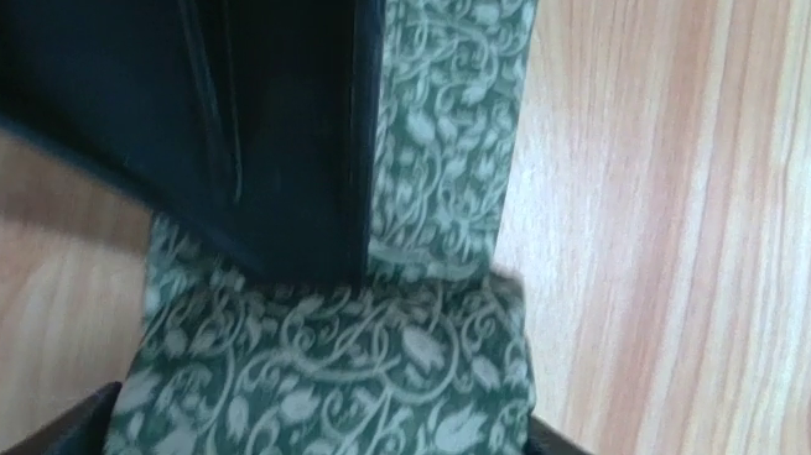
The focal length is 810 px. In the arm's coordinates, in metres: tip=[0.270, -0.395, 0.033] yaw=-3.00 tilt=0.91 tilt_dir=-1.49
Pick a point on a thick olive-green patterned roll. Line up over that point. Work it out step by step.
Thick olive-green patterned roll: at (323, 414)
Where the gripper would land: (300, 411)
Gap right in the image ≈ 0.001 m
Gap up in the image ≈ 0.002 m
Image right, in the arm's axes = (cos(yaw), sin(yaw)) = (cos(-3.00), sin(-3.00)) = (-0.990, -0.141)
Image up, in the arm's axes = (-sin(yaw), cos(yaw)) = (0.141, -0.990)
Move = gap right × image right + gap up × image up = 0.001 × (-0.990, -0.141) + 0.002 × (0.141, -0.990) = (-0.001, -0.002) m
Target = tip + move = (0.270, -0.395) + (-0.001, -0.002) = (0.269, -0.397) m
Length of the move = √((-0.001)² + (-0.002)²) = 0.002 m
Already lined up (within 0.02 m)? 0.002 < 0.02, so yes
